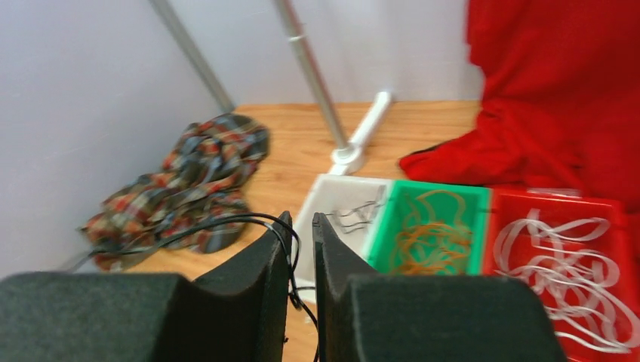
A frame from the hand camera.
Input: The green bin @ column 430, row 187: how much farther than the red bin @ column 558, row 202?
Output: Close to 6.9cm.
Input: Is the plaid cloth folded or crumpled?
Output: Crumpled
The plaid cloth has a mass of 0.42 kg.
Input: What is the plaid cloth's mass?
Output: The plaid cloth has a mass of 0.42 kg.
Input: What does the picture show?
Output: A black gripper is held over a wooden surface with white, green and red bins holding string-like items, a crumpled plaid cloth and a bright red cloth.
